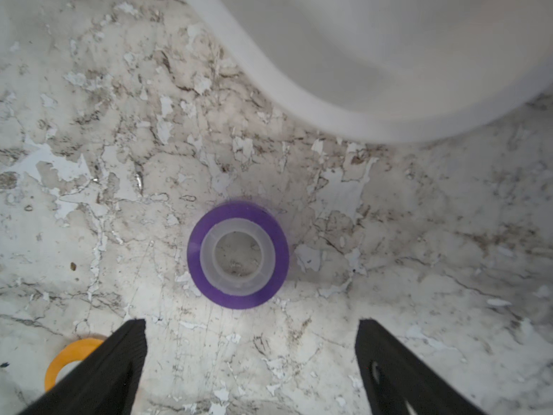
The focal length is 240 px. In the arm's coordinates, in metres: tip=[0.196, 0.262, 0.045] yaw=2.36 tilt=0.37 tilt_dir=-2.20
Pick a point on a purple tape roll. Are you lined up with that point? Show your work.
Purple tape roll: at (238, 255)
Going straight down, the gripper lands at: (249, 296)
Offset right in the picture ≈ -0.006 m
Offset up in the picture ≈ 0.018 m
Picture right, in the arm's axes = (cos(yaw), sin(yaw)) = (cos(2.36), sin(2.36)) = (-0.710, 0.704)
Picture up, in the arm's axes = (-sin(yaw), cos(yaw)) = (-0.704, -0.710)
Move = offset right × picture right + offset up × picture up = -0.006 × (-0.710, 0.704) + 0.018 × (-0.704, -0.710) = (-0.008, -0.017) m
Goal = tip + move = (0.196, 0.262) + (-0.008, -0.017) = (0.188, 0.245) m
Length of the move = √((-0.008)² + (-0.017)²) = 0.019 m
Lined up (within 0.02 m)? 0.019 < 0.02, so yes
